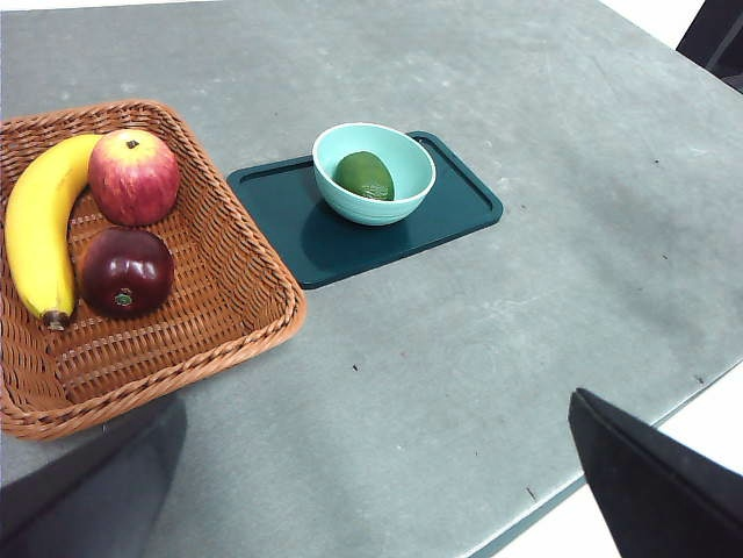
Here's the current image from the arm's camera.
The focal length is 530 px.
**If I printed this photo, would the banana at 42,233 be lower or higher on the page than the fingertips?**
In the photo, the banana at 42,233 appears higher than the fingertips.

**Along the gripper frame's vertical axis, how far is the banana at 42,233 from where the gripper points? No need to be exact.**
Move the gripper 0.03 m down.

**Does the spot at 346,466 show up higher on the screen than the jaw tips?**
No.

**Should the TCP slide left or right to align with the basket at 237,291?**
Left!

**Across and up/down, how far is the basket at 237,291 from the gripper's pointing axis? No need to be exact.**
You'd move 0.11 m left and 0.08 m down.

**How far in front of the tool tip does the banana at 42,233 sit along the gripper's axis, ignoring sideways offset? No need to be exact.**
It's 0.27 m.

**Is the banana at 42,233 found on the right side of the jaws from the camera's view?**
No.

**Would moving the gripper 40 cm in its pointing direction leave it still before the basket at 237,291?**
No.

